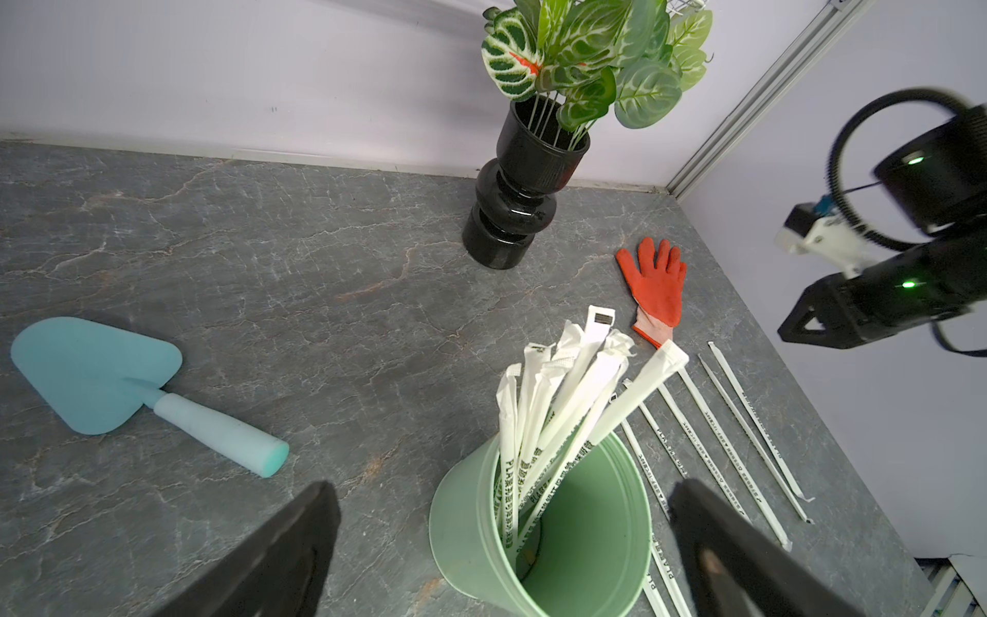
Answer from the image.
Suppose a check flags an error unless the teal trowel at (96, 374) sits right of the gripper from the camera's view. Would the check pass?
no
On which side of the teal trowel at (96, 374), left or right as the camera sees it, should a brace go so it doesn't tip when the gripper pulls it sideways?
right
